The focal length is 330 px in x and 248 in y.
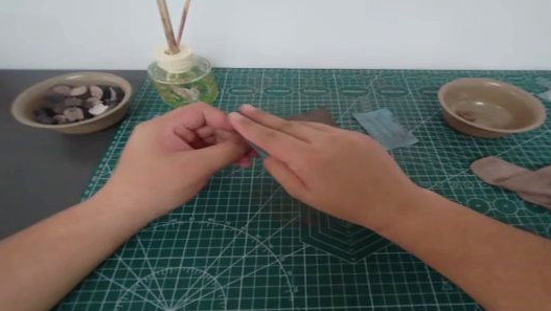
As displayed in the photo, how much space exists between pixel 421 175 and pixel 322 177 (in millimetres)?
165

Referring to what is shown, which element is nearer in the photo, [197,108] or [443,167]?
[197,108]

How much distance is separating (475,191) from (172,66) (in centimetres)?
36.2

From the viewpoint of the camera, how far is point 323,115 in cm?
38.8

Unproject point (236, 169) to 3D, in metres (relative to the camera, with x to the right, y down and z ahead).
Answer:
(-0.039, 0.019, 0.342)

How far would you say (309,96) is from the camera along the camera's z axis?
41.9 cm

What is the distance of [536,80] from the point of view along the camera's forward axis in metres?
0.42

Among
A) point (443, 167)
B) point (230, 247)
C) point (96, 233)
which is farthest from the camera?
point (443, 167)

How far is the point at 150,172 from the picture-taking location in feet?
0.79

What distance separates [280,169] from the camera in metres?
0.23

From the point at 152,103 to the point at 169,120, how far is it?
20.2 cm

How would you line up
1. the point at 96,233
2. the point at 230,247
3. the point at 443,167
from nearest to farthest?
the point at 96,233
the point at 230,247
the point at 443,167

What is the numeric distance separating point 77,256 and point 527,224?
365 mm

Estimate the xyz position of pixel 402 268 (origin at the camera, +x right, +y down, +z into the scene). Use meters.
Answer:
(0.105, 0.122, 0.259)

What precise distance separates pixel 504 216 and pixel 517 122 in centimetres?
15.6

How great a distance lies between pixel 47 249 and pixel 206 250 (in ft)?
0.35

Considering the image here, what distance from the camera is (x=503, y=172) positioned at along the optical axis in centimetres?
31.1

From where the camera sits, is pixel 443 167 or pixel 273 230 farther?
pixel 443 167

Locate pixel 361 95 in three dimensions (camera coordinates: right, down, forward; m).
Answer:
(0.113, -0.104, 0.414)

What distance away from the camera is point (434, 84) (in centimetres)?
42.8

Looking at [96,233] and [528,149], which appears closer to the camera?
[96,233]

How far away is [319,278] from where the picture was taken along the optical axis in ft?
0.85

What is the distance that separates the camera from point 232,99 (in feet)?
1.38
